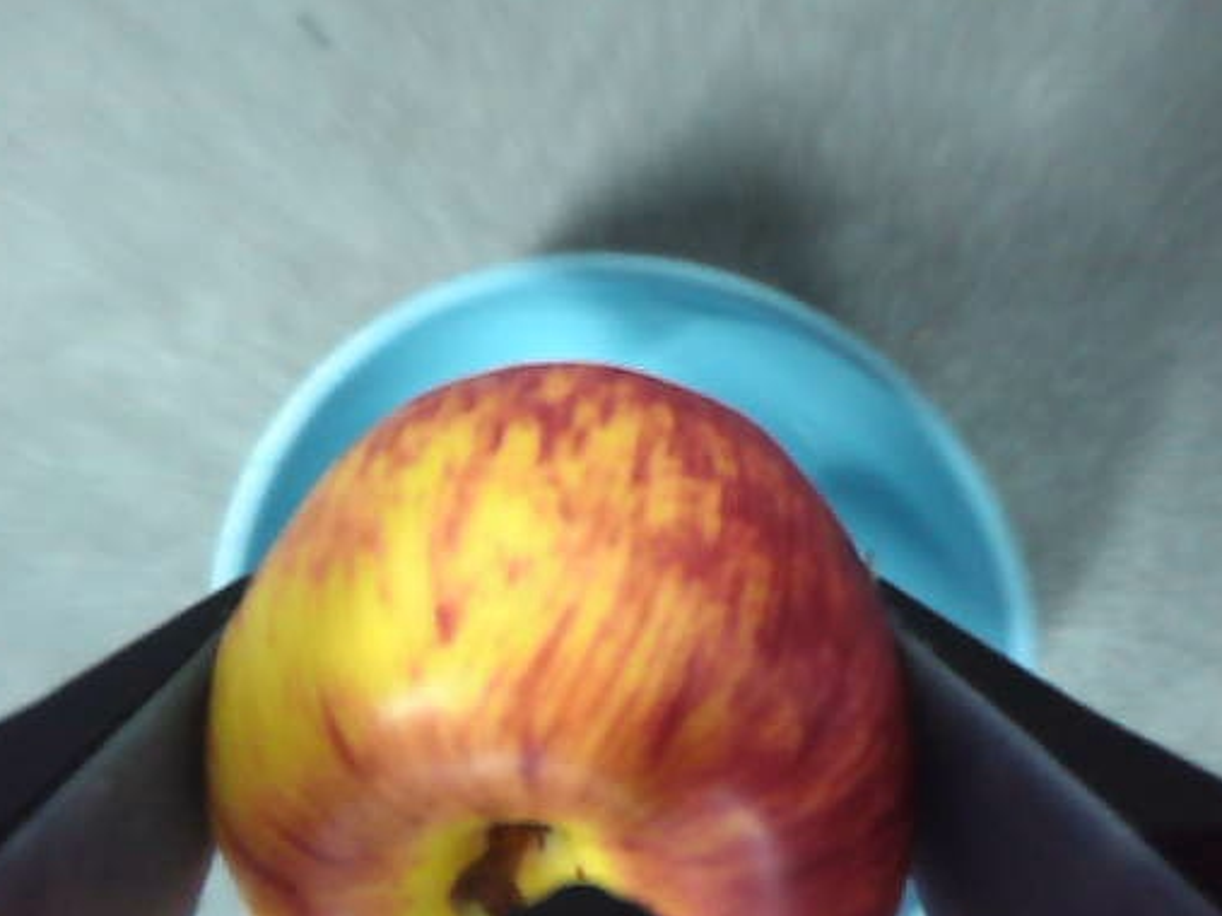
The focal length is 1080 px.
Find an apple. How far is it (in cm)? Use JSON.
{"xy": [560, 639], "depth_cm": 8.4}
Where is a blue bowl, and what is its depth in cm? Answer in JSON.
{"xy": [700, 326], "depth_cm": 16.4}
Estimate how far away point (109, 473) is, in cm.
23.1
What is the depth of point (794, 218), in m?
0.199
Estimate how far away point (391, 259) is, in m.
0.213
